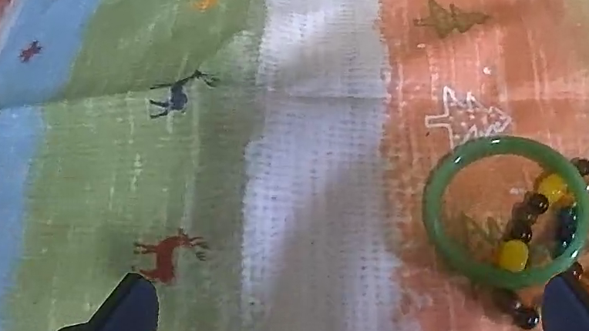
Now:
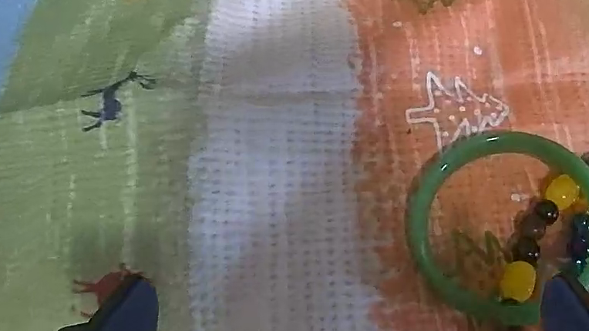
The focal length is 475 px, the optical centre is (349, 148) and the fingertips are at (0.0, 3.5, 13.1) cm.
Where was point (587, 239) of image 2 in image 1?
[572, 226]
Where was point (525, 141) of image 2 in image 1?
[524, 145]
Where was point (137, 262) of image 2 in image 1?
[195, 229]
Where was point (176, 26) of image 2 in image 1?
[234, 36]
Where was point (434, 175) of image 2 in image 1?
[447, 169]
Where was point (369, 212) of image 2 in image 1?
[393, 195]
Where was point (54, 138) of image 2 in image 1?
[121, 122]
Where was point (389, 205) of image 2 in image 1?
[409, 191]
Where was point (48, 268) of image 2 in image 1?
[110, 232]
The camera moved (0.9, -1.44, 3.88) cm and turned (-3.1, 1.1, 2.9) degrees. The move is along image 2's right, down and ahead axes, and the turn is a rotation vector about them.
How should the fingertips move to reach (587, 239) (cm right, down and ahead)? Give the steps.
In image 1: (572, 226)
Lens distortion: significant, but it mostly cancels in the depth
Corrected for the turn = (572, 226) rotated by (3.1, -1.1, -2.9) degrees = (562, 188)
Shift in y = 188 - 239 = -51 px
Pixels from centre = 188 - 148 = 40 px
Depth = (focal length · move down - pixels from centre · move ahead) / shift = (475 · (-1.44) - 40 · 3.88) / (-51) = (-684 - 155.2) / (-51) = -839.2 / (-51) = 16.5 cm
Right of the camera ≈ 9.2 cm
Down from the camera ≈ 3.5 cm
From the fingertips = (right, down, depth) - fingertips = (9.2, 3.5, 16.5) - (0.0, 3.5, 13.1) = (9.2, 0.0, 3.4) cm
Between the fingers? no
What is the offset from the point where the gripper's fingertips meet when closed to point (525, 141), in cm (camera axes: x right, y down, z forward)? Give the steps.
In image 1: (524, 145)
Lens distortion: small
Corrected for the turn = (524, 145) rotated by (3.1, -1.1, -2.9) degrees = (513, 111)
Shift in y = 111 - 141 = -30 px
Pixels from centre = 111 - 148 = -37 px
Depth = (focal length · move down - pixels from centre · move ahead) / shift = (475 · (-1.44) - (-37) · 3.88) / (-30) = (-684 - (-143.56)) / (-30) = -540.44 / (-30) = 18.0 cm
Right of the camera ≈ 7.0 cm
Down from the camera ≈ -0.3 cm
From the fingertips = (right, down, depth) - fingertips = (7.0, -0.3, 18.0) - (0.0, 3.5, 13.1) = (7.0, -3.8, 4.9) cm
Between the fingers? no
